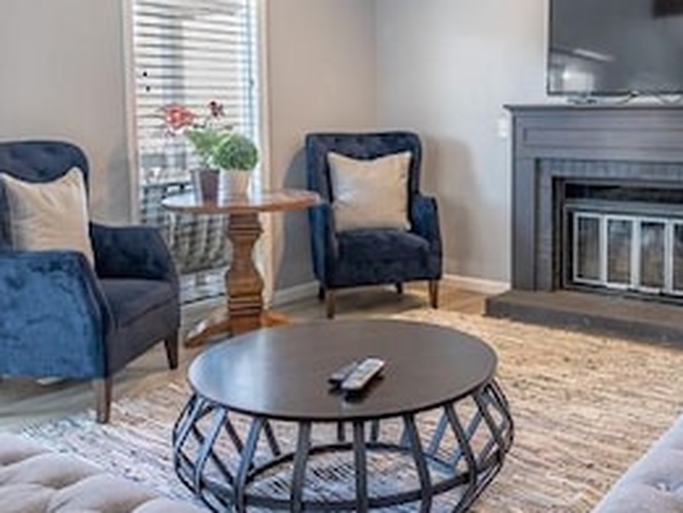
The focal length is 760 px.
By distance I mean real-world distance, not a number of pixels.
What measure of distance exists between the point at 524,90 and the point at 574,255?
1073 mm

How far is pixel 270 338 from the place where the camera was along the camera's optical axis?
97.8 inches

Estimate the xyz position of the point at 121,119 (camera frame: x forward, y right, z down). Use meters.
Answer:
(4.00, -1.10, -0.72)

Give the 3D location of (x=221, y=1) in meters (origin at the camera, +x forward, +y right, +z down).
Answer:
(4.38, -0.68, -1.48)

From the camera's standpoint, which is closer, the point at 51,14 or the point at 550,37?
the point at 51,14

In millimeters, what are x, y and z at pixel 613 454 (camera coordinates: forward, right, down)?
(2539, 926, 660)

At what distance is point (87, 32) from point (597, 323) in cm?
295

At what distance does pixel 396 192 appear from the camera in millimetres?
4598

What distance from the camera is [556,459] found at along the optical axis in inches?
99.5

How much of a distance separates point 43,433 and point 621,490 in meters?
2.31

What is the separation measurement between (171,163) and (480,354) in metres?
2.58

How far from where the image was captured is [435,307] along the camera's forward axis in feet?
14.9

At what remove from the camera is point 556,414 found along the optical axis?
2.89 m

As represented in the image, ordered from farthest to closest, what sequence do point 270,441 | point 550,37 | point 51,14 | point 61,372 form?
1. point 550,37
2. point 51,14
3. point 61,372
4. point 270,441

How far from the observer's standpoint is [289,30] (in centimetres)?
471

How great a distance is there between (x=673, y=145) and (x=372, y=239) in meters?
1.75

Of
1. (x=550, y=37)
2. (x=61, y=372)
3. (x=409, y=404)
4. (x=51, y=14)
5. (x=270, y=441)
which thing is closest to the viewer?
(x=409, y=404)

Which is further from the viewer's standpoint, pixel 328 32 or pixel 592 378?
pixel 328 32

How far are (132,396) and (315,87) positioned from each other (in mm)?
2398

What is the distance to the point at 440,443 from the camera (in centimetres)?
259

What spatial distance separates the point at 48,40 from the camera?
3660 mm

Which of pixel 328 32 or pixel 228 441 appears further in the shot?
pixel 328 32

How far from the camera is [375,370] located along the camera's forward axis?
2069 mm
